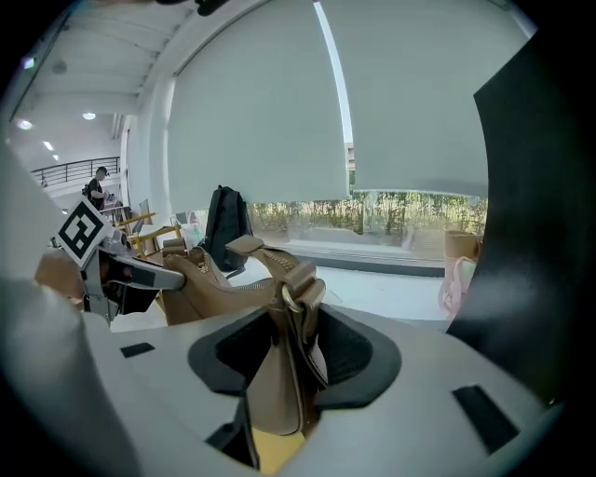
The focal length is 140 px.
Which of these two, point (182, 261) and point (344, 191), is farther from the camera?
point (344, 191)

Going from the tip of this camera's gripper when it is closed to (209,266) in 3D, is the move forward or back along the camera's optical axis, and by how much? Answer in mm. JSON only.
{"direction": "forward", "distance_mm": 69}

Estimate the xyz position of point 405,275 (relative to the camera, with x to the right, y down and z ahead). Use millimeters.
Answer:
(533, 205, 567)

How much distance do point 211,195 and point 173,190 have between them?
28.60 inches

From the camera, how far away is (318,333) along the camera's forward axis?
3.78 inches

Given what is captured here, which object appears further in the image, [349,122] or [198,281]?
[349,122]

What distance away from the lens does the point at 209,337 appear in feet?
0.18

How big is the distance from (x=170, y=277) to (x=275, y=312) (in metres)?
0.17

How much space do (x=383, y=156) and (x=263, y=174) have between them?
56.9 cm

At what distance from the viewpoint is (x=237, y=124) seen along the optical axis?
675 millimetres

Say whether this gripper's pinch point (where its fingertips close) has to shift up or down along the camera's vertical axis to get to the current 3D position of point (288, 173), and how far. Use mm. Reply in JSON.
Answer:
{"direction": "up", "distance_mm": 343}

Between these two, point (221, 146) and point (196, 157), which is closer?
point (221, 146)

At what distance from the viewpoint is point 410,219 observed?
703mm

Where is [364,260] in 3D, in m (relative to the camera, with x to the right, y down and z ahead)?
(0.350, 0.139, 0.669)

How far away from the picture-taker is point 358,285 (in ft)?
1.85

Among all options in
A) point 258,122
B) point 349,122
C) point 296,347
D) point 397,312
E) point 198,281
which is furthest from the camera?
point 258,122

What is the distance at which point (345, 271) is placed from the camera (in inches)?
26.82

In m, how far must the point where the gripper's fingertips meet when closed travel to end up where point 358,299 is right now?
0.49

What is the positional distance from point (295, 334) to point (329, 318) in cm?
2.8

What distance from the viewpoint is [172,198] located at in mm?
1181

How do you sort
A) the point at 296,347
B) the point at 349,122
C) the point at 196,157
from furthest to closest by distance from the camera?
the point at 196,157 > the point at 349,122 > the point at 296,347

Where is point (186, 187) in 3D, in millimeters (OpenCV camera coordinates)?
(-965, -402, 1021)

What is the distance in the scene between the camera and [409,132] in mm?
372

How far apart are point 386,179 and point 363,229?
0.42 meters

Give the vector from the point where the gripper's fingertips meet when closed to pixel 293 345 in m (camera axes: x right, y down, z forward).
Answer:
(0.005, 0.032, -0.016)

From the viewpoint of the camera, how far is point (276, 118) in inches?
23.04

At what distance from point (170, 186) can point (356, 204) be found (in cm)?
175.7
